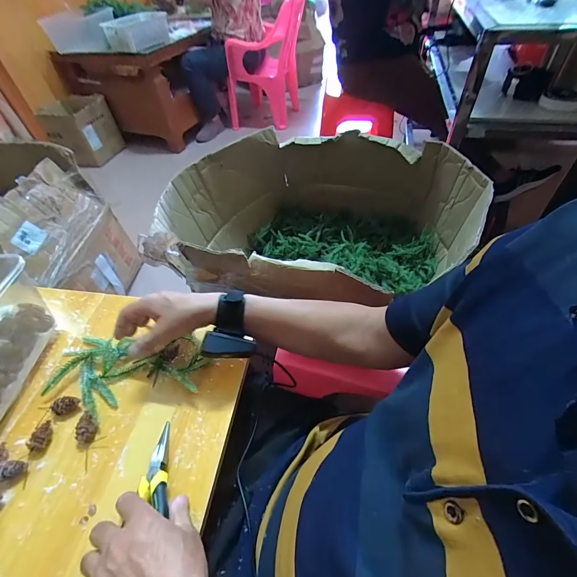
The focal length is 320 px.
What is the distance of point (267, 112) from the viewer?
86.04 inches

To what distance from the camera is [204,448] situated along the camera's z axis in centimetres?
40.9

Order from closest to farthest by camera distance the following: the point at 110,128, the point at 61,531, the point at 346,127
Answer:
the point at 61,531 < the point at 346,127 < the point at 110,128

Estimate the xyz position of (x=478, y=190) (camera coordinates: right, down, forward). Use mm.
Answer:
(448, -232, 759)

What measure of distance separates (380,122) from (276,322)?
3.421ft

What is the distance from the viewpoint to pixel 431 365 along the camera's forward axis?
290 millimetres

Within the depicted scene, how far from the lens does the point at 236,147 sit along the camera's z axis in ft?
3.155

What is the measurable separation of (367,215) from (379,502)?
0.974m

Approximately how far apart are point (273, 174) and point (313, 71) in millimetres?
1767

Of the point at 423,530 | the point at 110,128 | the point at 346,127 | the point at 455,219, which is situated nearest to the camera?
the point at 423,530

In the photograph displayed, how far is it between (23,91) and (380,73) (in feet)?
6.248

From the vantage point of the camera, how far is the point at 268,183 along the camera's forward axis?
108.9 cm

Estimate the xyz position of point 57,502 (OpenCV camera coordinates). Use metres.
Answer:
(-0.270, 0.249, 0.376)

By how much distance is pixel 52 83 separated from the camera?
1.862 metres

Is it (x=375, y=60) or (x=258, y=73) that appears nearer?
(x=375, y=60)

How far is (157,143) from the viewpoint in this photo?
1.966 meters

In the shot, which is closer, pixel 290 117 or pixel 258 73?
pixel 258 73

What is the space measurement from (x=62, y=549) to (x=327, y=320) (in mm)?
387

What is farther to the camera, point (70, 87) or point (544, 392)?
point (70, 87)

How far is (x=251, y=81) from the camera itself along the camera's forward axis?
195.6 centimetres

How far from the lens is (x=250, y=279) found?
2.182ft

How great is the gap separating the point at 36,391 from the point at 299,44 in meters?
2.493

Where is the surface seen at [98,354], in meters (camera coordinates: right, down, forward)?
(-0.286, 0.099, 0.485)
